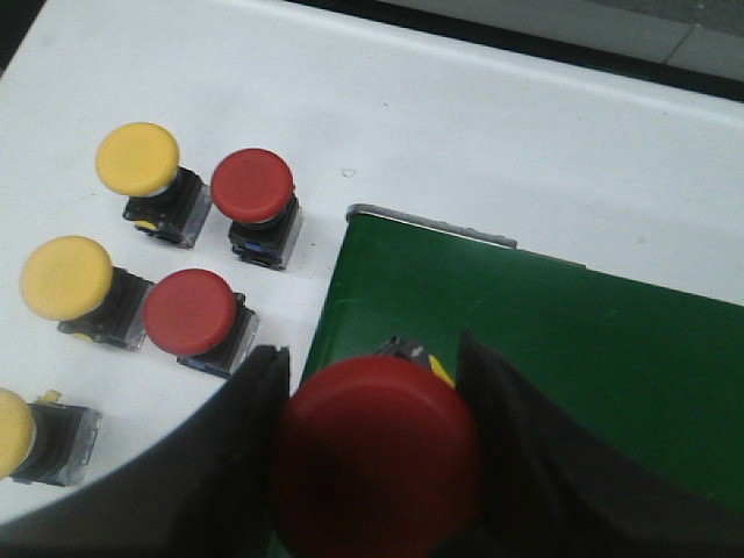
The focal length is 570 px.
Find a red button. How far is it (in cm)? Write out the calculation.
Pixel: (190, 307)
Endpoints: (144, 312), (235, 312)
Apparent span = 235 - 144 = 91 px
Real span ≈ 3.8 cm
Distance from the camera = focal length * real span / apparent span = 570 * 3.8 / 91 = 23.8 cm
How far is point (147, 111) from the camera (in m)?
0.36
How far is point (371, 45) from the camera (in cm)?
38.6
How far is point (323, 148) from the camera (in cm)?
35.7
